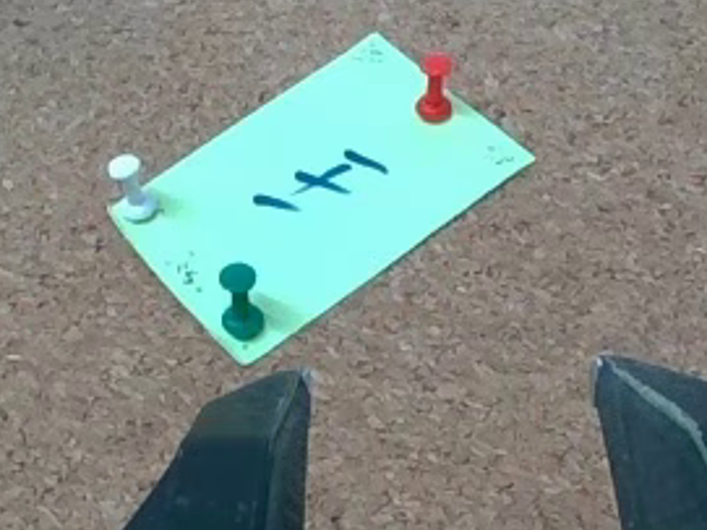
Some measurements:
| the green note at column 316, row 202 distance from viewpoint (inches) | 8 |
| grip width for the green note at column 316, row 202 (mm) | 64 |
